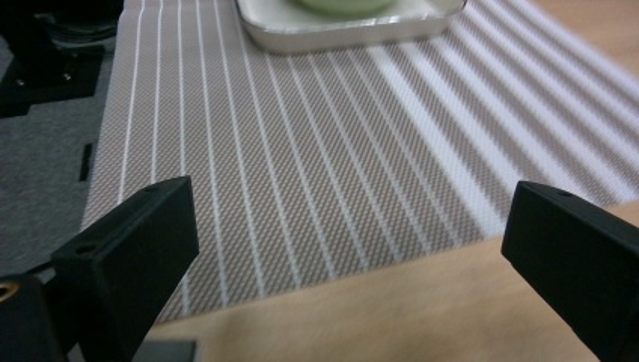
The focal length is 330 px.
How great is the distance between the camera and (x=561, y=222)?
7.3cm

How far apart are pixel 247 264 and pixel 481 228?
3.69 inches

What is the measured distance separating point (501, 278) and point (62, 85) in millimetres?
1401

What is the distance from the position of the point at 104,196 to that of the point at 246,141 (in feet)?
0.21

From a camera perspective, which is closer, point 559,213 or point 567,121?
point 559,213

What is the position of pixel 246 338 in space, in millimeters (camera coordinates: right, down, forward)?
(-24, 51, 106)

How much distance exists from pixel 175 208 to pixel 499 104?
6.90 inches

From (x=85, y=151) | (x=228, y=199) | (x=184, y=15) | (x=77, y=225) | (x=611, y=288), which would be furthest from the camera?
(x=85, y=151)

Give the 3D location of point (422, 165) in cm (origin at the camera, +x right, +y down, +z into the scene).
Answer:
(4.8, -0.8, 15.2)

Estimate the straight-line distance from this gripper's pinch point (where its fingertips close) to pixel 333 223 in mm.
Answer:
21

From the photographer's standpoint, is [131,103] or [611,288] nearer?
[611,288]

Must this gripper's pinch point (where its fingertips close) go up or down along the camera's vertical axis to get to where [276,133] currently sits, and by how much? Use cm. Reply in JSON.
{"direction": "up", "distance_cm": 3.1}

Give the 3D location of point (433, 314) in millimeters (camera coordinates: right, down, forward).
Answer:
(39, 46, 112)

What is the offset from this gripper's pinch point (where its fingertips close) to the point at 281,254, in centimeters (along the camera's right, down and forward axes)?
(-2.4, 2.0, 1.0)

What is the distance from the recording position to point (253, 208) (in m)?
0.14

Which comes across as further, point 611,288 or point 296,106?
point 296,106

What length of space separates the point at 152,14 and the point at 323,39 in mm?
129

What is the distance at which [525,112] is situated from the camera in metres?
0.18

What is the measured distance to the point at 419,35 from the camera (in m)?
0.21

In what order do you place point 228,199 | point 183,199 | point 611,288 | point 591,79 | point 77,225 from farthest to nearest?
point 77,225 > point 591,79 > point 228,199 > point 183,199 > point 611,288

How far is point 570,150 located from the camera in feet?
0.53

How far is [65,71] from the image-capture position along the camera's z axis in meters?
1.11

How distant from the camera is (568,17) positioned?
24.6 cm

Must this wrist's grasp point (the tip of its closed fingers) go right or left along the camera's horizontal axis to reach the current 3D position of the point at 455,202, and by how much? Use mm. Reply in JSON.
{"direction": "right", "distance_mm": 49}

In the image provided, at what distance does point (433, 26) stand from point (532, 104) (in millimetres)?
78

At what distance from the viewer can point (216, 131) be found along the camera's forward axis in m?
0.16

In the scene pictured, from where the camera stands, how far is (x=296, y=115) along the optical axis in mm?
170
